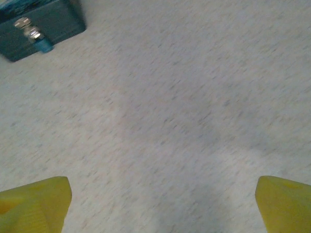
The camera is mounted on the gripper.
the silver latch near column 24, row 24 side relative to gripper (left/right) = left
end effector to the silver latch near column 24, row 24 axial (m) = 0.293
